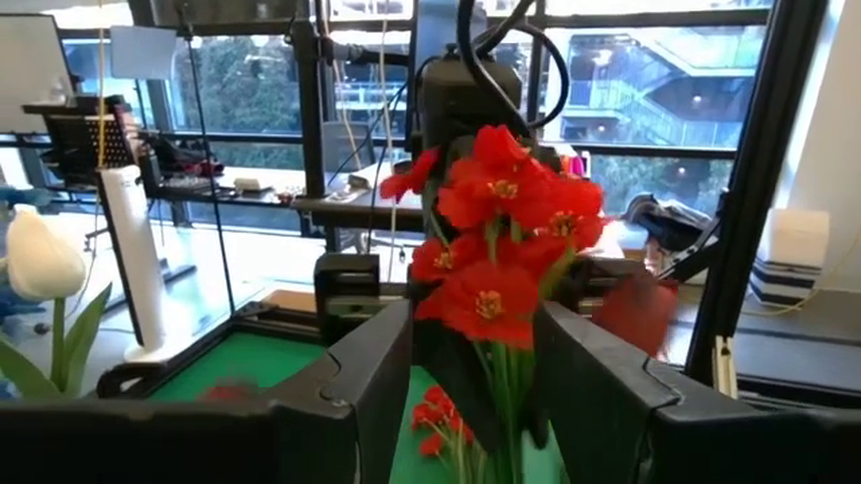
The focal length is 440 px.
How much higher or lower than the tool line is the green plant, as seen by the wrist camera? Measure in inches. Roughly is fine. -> down: 3
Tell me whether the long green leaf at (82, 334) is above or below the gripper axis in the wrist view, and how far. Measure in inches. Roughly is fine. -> down: 3
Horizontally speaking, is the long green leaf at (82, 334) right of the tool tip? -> no
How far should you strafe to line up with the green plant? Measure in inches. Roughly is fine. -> left: 8
